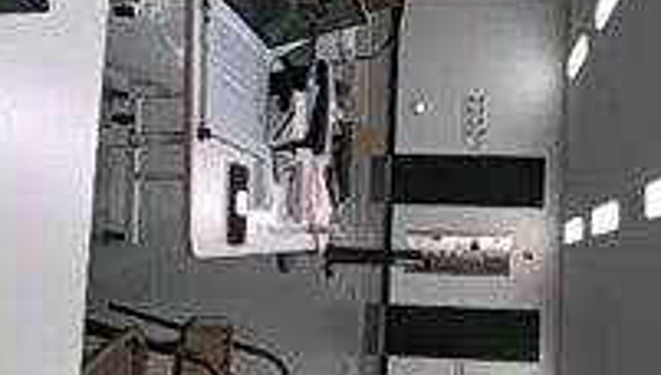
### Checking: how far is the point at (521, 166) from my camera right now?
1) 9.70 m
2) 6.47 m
1

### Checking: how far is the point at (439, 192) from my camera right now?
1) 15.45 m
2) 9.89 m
2

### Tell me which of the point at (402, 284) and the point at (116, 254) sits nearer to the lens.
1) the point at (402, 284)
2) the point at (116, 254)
2

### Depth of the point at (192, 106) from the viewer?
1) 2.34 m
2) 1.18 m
2

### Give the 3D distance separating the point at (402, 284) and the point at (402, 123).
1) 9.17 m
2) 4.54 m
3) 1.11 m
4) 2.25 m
4

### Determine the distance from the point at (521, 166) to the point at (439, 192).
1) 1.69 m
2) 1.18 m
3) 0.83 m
2

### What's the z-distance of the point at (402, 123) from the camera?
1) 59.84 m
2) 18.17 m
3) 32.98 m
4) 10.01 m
4

